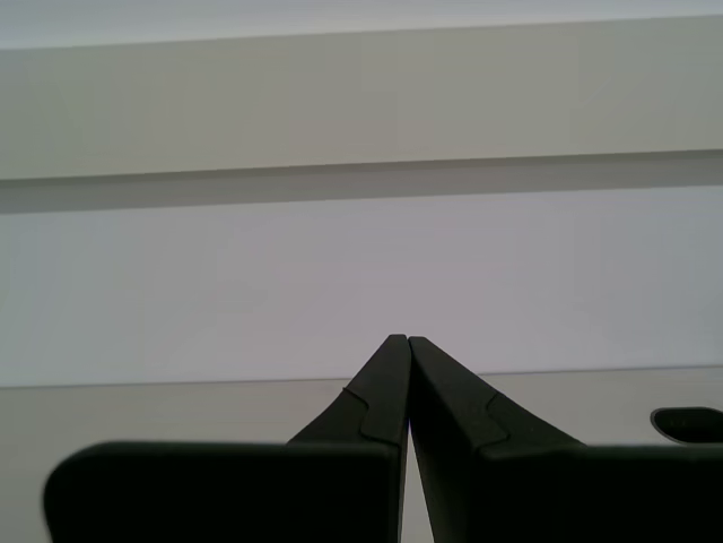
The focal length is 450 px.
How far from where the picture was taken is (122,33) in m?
0.361

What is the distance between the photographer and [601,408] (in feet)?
1.429

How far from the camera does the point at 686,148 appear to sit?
1.236 ft

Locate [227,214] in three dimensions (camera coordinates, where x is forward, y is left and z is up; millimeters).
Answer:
(436, 131, 53)

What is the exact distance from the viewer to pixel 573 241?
0.441 metres

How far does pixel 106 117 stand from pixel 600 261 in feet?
1.567

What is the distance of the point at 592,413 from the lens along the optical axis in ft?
1.414

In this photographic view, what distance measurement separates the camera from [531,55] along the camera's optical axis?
35.0 cm

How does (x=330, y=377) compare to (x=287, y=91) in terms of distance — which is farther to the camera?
(x=330, y=377)

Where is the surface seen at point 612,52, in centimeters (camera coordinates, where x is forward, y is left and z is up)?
(35.0, -20.0, 17.2)

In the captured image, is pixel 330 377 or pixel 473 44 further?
pixel 330 377

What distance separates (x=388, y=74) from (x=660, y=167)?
0.273 meters

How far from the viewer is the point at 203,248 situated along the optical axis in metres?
0.449

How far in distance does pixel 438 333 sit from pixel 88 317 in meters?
0.380

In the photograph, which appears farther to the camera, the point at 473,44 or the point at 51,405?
the point at 51,405

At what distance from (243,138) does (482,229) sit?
0.786 feet

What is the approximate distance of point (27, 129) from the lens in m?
0.371

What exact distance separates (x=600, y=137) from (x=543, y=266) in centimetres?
13.5

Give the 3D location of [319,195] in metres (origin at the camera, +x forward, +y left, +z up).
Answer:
(0.428, 0.040, 0.071)

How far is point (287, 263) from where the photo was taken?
0.454 m

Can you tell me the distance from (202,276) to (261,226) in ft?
0.278
